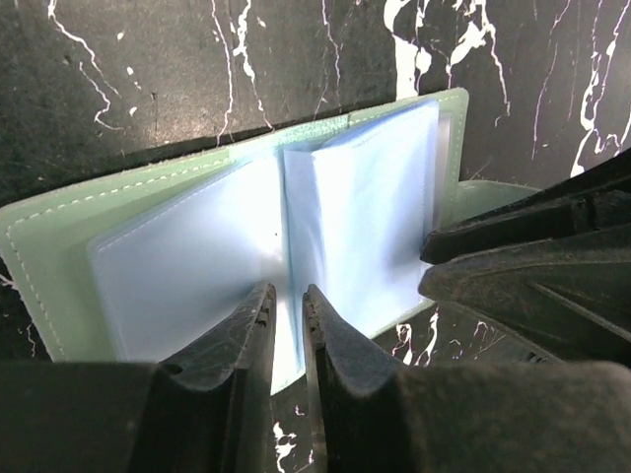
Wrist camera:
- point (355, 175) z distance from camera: 14.1 cm
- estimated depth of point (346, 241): 15.0 cm
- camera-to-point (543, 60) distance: 19.3 cm
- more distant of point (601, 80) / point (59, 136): Point (601, 80)
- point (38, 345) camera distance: 11.1 cm
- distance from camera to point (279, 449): 19.7 cm
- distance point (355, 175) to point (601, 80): 17.4 cm
